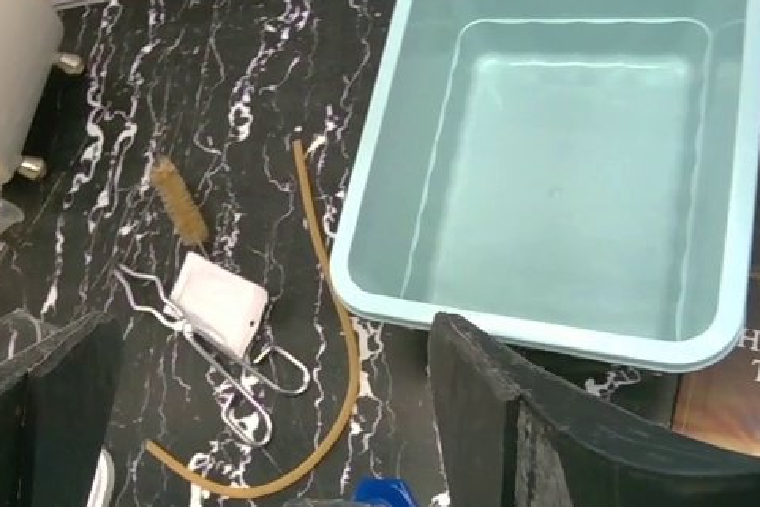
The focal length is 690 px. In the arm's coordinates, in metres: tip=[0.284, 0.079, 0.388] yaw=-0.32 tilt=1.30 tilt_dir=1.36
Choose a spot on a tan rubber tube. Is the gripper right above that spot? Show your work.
Tan rubber tube: pixel (242, 491)
Going straight down, the gripper lands at: (494, 470)
Gap right in the picture ~ -0.190 m
Gap up in the picture ~ -0.008 m
Picture right, in the arm's axes = (cos(yaw), sin(yaw)) = (cos(-0.32), sin(-0.32)) = (0.949, -0.315)
Picture up, in the arm's axes = (-sin(yaw), cos(yaw)) = (0.315, 0.949)
Move = gap right * picture right + gap up * picture up = -0.190 * (0.949, -0.315) + (-0.008) * (0.315, 0.949) = (-0.183, 0.052) m
Target = tip + move = (0.284, 0.079) + (-0.183, 0.052) = (0.101, 0.131) m
Distance to move = sqrt((-0.183)**2 + 0.052**2) = 0.190 m
Lined up (within 0.02 m)? 0.190 >= 0.02, so no
